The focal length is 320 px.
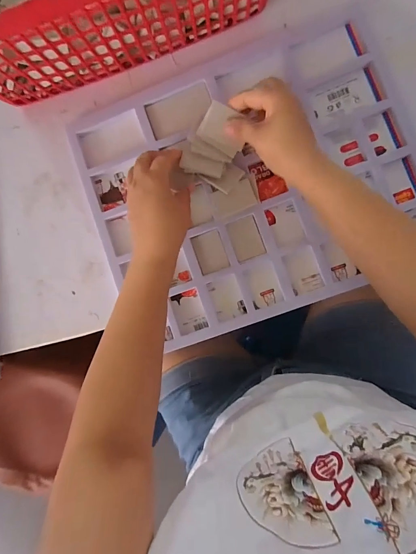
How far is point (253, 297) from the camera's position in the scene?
426 mm

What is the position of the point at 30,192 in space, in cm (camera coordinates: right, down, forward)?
(-26.5, -12.5, 47.7)

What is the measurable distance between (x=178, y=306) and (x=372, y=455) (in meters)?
0.289

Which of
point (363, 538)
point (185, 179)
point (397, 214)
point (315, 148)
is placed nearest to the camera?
point (363, 538)

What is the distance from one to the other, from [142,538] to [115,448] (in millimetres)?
67

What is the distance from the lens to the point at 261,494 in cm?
21.8

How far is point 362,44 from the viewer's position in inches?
16.62

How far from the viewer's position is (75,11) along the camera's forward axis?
32.8cm

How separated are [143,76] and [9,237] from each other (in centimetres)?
30.7

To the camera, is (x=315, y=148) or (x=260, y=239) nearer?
(x=315, y=148)

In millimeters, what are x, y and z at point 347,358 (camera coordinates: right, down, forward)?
(217, 126, 497)

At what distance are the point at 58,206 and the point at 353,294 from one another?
1.502ft

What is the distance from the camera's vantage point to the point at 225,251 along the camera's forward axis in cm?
42.2

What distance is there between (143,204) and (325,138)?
0.259 meters

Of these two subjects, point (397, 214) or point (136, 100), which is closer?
point (397, 214)

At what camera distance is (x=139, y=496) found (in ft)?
0.899

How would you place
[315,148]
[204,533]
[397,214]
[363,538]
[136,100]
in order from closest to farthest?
[363,538] < [204,533] < [397,214] < [315,148] < [136,100]

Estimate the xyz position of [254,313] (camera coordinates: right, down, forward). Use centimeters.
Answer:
(6.1, 4.7, 42.0)

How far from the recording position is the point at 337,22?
42.9 centimetres

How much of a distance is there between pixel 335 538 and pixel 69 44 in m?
0.519

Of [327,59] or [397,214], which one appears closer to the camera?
[397,214]

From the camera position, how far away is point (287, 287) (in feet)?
1.337

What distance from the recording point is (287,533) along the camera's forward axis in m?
0.192
